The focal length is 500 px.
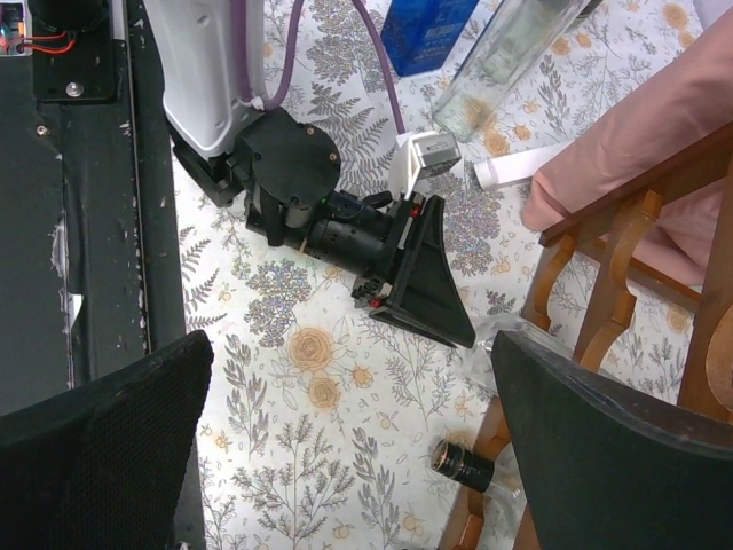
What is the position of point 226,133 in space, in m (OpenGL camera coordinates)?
(-0.091, 0.092, -0.319)

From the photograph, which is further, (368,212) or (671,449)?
(368,212)

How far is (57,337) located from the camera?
0.410 m

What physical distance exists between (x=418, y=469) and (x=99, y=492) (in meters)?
0.408

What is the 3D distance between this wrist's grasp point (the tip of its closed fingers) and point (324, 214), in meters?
0.236

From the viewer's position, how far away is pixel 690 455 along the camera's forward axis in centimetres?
6.4

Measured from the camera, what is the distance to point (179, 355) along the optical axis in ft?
0.396

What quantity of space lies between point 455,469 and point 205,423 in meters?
0.218

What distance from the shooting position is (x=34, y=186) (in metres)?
0.436

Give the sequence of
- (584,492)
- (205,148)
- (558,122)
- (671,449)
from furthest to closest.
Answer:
(558,122), (205,148), (584,492), (671,449)

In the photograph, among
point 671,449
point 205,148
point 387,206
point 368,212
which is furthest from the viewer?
point 387,206

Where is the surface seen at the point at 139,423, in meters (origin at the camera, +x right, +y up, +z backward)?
(-0.046, -0.030, -0.098)

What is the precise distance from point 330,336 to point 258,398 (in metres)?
0.086

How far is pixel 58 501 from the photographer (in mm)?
72

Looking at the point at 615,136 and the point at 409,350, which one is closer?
the point at 615,136

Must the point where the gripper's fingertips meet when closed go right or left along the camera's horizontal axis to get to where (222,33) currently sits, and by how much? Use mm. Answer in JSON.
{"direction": "left", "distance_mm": 68}

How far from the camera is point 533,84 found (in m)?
0.596

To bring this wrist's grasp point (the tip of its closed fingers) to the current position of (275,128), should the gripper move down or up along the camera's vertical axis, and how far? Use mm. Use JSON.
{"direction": "up", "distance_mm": 112}

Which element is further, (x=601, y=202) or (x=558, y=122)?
(x=558, y=122)

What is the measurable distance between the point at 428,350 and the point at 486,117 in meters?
0.252

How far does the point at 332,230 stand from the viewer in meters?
0.380

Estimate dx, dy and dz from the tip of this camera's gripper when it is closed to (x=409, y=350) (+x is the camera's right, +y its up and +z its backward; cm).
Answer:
(4.5, -5.3, -33.1)

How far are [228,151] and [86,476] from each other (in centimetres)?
29.3

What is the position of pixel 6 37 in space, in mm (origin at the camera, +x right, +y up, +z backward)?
(-347, 229, -466)

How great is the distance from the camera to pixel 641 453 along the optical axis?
0.245 feet

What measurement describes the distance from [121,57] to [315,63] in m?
0.195

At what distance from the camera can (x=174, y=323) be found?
1.445 feet
